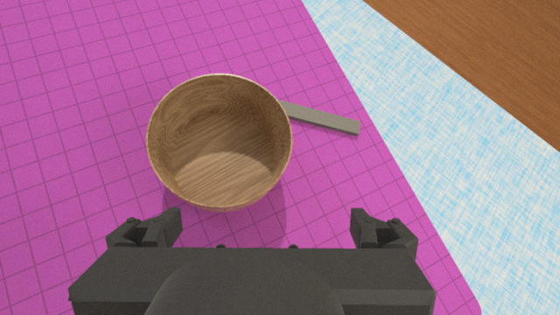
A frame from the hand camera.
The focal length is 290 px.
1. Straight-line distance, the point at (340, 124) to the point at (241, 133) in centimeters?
11.6 cm
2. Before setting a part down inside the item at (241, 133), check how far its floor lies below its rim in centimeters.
6.7 cm
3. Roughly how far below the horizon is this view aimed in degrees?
70 deg
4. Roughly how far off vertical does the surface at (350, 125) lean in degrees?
90 deg
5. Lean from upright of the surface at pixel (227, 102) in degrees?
9 deg
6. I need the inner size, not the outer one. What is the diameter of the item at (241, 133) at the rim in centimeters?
11.8 cm
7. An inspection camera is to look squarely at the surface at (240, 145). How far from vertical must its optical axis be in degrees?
0 deg
